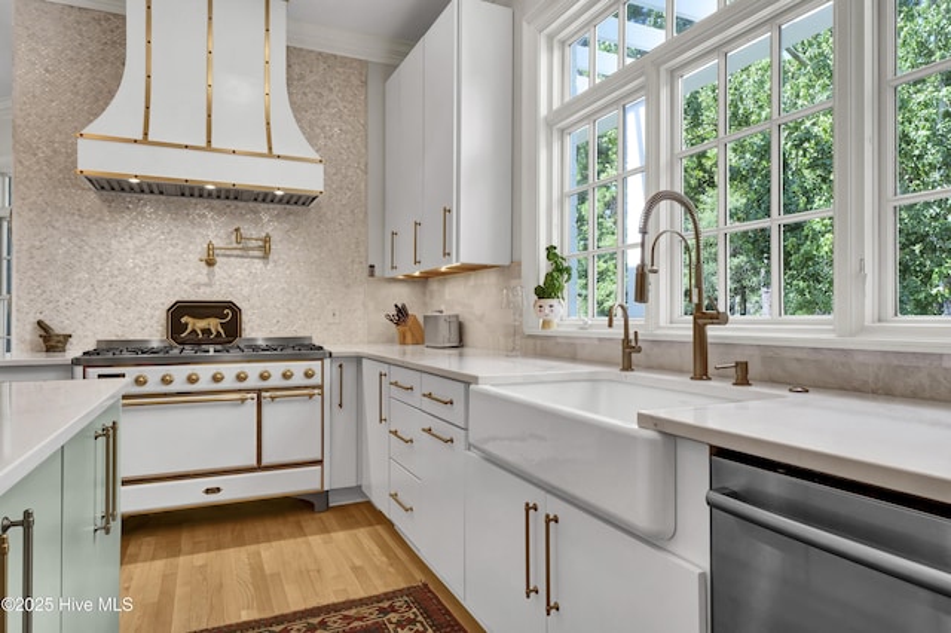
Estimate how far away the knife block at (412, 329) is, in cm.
389.5
